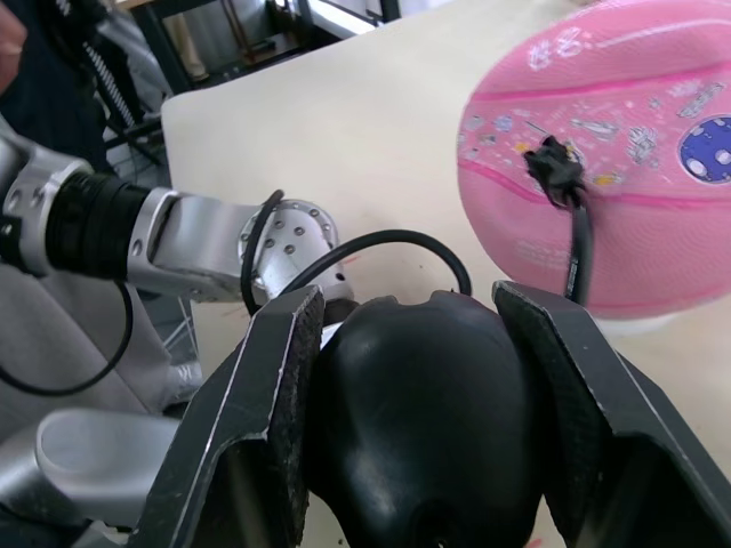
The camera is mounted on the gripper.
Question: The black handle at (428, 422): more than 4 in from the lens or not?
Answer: nope

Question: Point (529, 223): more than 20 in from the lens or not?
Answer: nope

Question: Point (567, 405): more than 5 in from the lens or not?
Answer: nope

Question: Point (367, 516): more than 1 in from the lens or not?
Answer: yep

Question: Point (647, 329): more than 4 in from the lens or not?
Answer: yep

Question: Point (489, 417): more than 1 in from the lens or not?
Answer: yep

